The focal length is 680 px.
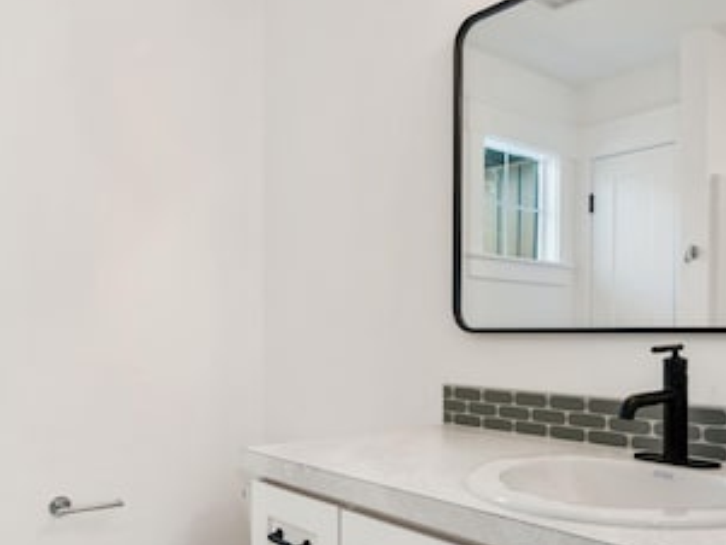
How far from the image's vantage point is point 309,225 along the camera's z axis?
7.30 ft

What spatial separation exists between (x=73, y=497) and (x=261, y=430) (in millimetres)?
630

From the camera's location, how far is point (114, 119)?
2.18 m

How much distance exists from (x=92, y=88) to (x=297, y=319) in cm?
89

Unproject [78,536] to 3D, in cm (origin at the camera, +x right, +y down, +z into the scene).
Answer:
(-82, 77, 198)

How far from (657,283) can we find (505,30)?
70 centimetres

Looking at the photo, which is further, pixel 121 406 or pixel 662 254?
pixel 121 406

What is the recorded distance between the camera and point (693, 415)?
117 centimetres

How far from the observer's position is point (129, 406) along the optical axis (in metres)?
2.11

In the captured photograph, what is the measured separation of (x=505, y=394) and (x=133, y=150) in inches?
54.2

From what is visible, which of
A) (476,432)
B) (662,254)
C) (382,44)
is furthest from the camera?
(382,44)

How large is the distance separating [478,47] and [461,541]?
3.94 feet

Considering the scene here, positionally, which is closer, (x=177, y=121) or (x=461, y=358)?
(x=461, y=358)

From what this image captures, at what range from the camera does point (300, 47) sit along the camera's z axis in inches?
92.3

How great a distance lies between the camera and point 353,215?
6.71 feet

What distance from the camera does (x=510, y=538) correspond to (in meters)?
0.78

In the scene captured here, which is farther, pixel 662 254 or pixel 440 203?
pixel 440 203

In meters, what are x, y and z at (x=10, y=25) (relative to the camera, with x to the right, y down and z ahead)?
(-0.94, -0.65, 2.04)

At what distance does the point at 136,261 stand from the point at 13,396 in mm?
519

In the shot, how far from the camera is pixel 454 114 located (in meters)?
1.72

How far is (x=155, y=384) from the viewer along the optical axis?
217cm

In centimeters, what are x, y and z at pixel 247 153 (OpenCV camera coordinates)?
(-38, -39, 245)

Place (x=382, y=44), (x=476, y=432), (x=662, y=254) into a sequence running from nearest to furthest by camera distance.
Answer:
(x=662, y=254)
(x=476, y=432)
(x=382, y=44)
